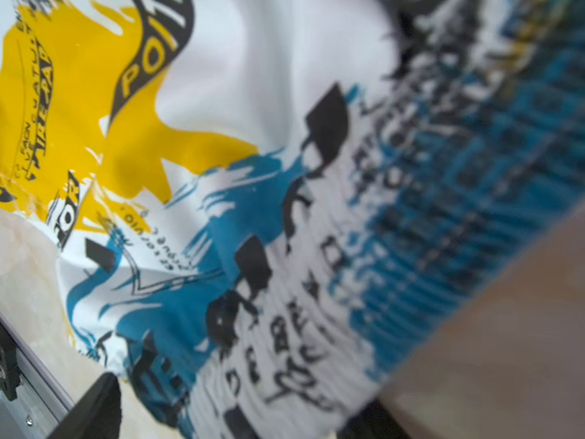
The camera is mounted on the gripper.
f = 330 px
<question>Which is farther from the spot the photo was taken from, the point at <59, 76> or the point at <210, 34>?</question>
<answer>point at <59, 76></answer>
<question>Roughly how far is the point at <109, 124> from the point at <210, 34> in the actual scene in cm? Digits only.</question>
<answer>4.7</answer>
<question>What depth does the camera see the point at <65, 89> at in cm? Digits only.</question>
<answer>10.5</answer>
